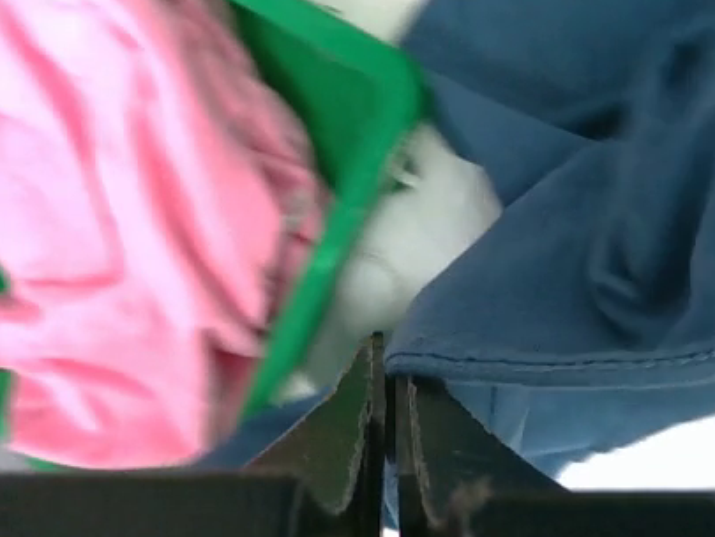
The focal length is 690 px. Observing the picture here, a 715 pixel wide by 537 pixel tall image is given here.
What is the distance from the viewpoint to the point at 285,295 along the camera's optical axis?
0.280m

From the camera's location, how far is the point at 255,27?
0.983ft

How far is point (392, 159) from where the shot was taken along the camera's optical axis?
0.229m

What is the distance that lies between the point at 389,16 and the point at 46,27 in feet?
0.479

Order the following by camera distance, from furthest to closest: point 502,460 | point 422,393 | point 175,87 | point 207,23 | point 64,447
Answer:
point 64,447
point 207,23
point 175,87
point 422,393
point 502,460

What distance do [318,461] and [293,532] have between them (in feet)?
0.148

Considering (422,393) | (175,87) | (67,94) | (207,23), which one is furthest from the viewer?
(67,94)

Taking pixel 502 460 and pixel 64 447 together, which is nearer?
pixel 502 460

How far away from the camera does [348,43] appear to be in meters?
0.222

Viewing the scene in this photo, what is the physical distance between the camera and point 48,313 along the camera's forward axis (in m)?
0.328

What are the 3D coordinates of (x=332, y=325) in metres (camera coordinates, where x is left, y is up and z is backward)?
(0.011, -0.026, -0.319)

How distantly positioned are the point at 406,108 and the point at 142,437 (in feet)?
0.712

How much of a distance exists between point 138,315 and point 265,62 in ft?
0.400

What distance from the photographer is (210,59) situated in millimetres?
268

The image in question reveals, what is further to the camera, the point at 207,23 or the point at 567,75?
the point at 207,23

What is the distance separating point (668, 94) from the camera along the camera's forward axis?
22.1 cm

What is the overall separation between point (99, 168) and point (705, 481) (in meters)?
0.277

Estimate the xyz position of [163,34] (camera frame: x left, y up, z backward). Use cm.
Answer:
(7.0, 8.5, -25.4)

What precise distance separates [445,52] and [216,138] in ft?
0.307

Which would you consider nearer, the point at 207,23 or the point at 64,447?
the point at 207,23

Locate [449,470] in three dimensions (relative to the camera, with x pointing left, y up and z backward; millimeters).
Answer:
(-11, -23, -79)

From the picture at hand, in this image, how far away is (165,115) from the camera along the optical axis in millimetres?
251

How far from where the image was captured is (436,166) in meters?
0.282
